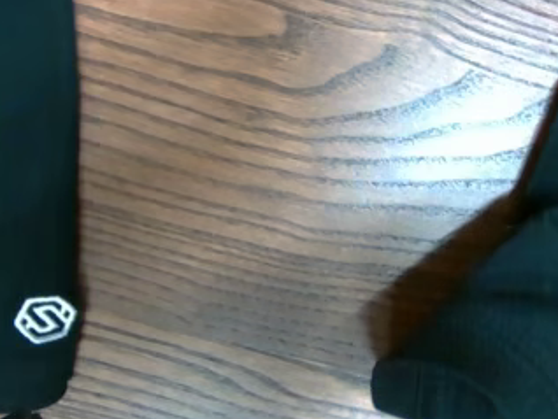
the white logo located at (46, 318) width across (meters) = 0.018
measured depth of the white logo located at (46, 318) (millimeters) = 201
